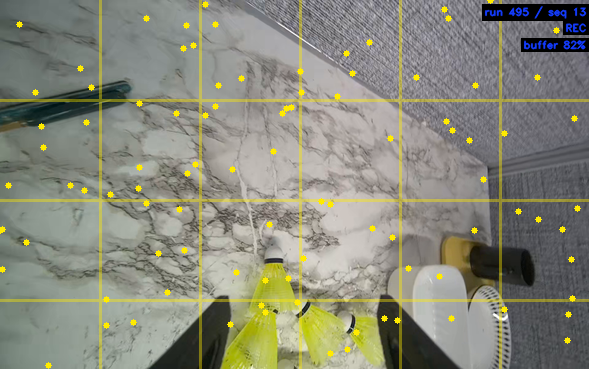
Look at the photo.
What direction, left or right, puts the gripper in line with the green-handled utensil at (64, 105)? left
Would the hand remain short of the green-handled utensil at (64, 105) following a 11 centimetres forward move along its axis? Yes.
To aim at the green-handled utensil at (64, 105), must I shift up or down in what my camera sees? up
